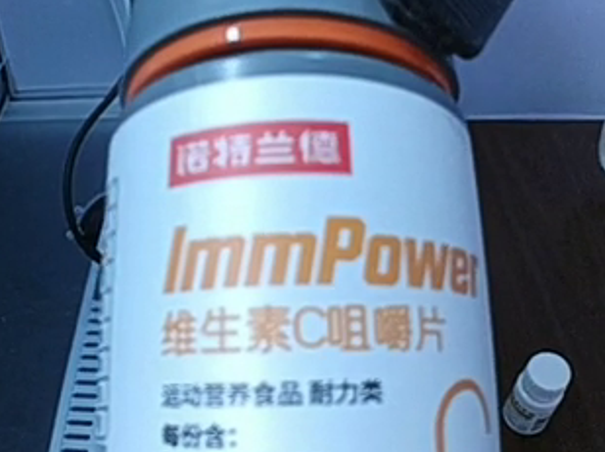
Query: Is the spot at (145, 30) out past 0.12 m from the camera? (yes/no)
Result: no
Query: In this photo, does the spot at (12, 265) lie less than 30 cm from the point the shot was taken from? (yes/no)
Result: no
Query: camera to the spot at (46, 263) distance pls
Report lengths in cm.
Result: roughly 52.8 cm
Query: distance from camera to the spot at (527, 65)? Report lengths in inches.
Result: roughly 27.7 in
